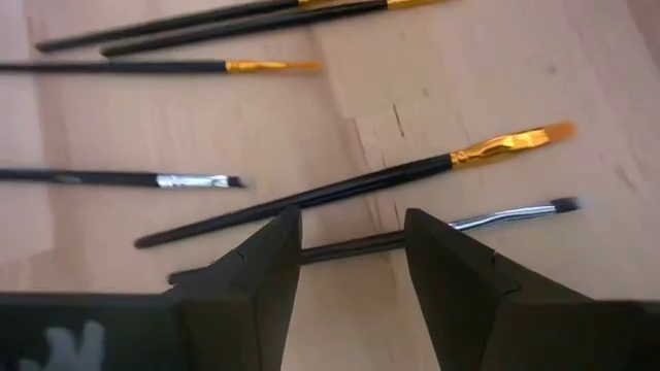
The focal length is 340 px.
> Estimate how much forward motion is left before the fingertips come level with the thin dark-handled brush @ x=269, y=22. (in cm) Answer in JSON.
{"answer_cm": 6.4}
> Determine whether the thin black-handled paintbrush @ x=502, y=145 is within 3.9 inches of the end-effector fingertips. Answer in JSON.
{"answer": true}
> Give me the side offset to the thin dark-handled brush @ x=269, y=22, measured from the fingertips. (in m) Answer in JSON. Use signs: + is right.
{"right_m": -0.036}
